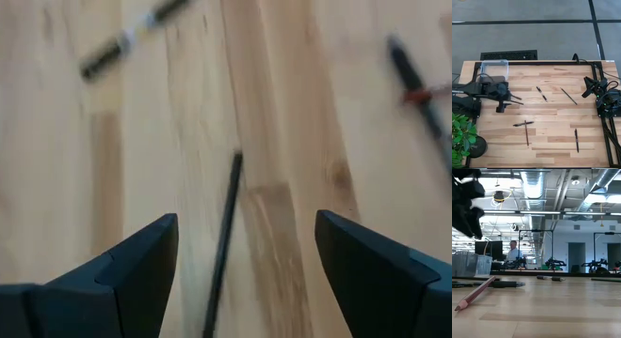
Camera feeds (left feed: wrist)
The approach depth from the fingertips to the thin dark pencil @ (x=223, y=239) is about 9.8 cm.
